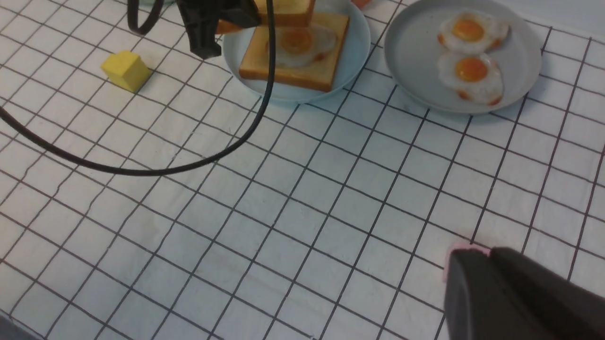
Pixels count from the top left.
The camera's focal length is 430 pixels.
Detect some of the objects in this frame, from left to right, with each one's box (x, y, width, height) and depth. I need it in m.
yellow cube: [101, 51, 50, 42]; 0.520 m
light blue plate: [223, 3, 148, 100]; 0.552 m
fried egg: [276, 23, 61, 45]; 0.530 m
gray plate: [384, 0, 158, 114]; 0.550 m
fried egg: [437, 51, 66, 54]; 0.522 m
fried egg: [438, 11, 71, 44]; 0.546 m

